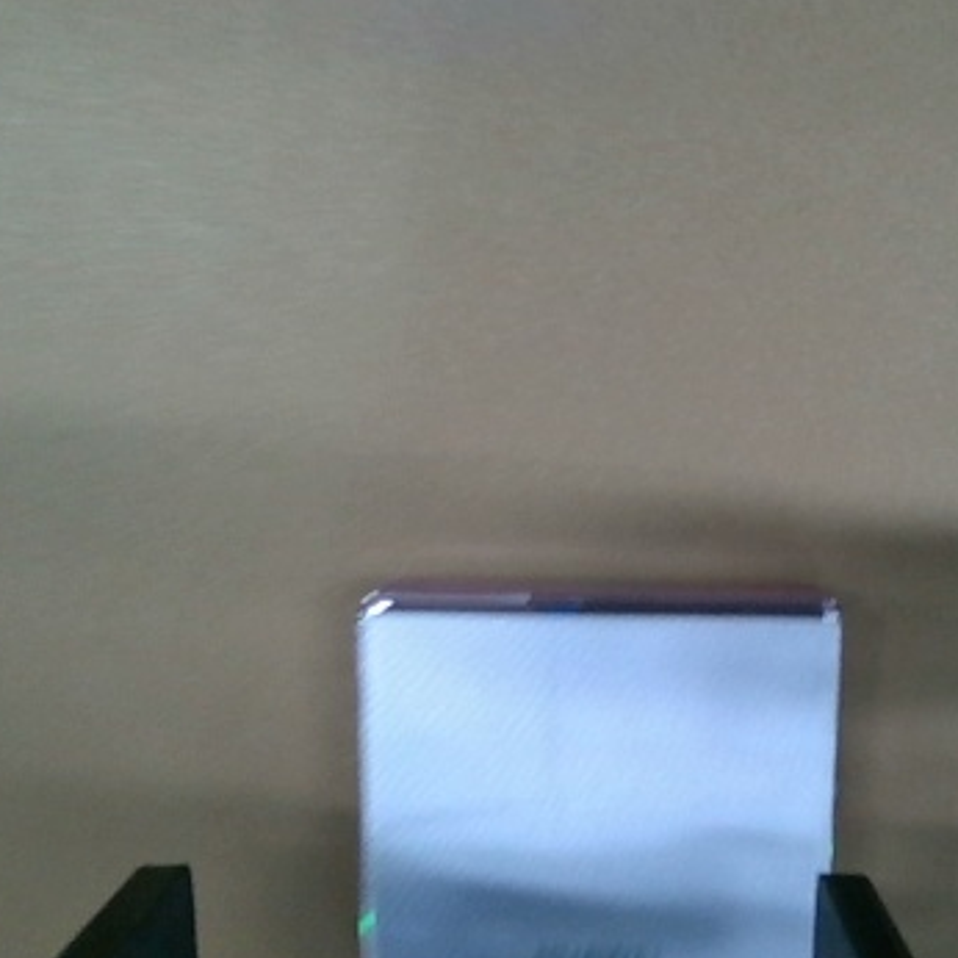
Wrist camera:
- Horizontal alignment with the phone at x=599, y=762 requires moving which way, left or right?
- Right!
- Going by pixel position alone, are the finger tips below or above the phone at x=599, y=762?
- Below.
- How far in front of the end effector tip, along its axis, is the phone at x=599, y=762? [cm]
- 0.9 cm.
